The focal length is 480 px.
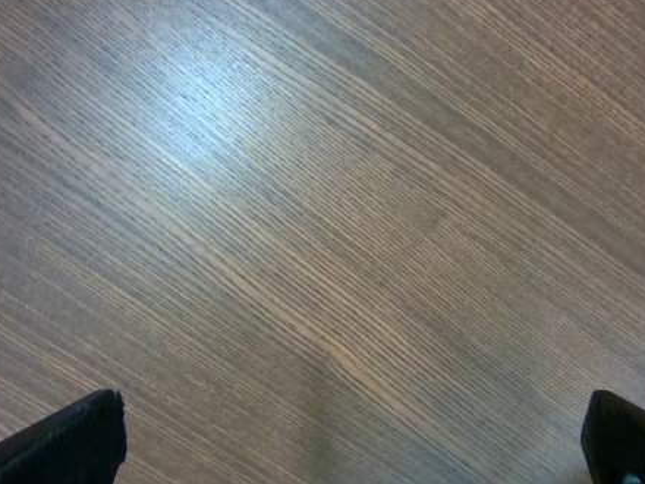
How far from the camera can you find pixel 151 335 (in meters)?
0.248

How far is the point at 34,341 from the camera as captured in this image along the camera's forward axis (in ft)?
0.818

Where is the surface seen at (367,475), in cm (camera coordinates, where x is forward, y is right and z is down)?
(24.9, 2.4, 12.4)

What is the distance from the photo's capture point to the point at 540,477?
24.8cm

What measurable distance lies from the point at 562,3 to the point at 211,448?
0.295m

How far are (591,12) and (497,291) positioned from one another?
0.506 ft

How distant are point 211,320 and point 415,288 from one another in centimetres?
10.6

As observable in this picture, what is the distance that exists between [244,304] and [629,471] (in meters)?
0.194

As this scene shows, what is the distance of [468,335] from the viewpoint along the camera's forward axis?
24.6 cm

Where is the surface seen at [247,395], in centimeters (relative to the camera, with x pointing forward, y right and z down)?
(24.9, -3.9, 7.9)

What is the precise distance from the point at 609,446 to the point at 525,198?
0.591ft

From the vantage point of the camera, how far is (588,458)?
0.091 metres

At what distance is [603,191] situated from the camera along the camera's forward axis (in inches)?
9.52

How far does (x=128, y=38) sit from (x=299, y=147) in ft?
0.328

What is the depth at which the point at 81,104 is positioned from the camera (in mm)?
245

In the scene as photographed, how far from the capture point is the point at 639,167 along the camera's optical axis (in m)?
0.241

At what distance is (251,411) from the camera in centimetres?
24.9

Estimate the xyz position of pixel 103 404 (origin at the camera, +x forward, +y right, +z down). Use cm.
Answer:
(9.1, -4.1, 3.0)
